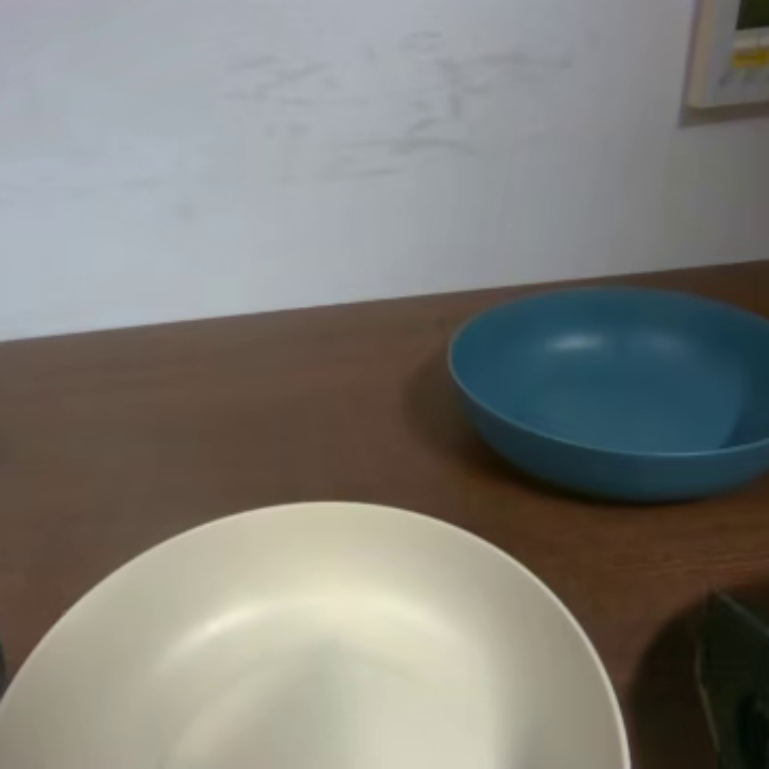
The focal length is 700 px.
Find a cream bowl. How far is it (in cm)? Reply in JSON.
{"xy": [295, 639], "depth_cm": 29.5}
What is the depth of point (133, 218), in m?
0.584
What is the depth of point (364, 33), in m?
0.529
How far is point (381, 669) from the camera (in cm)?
28.2
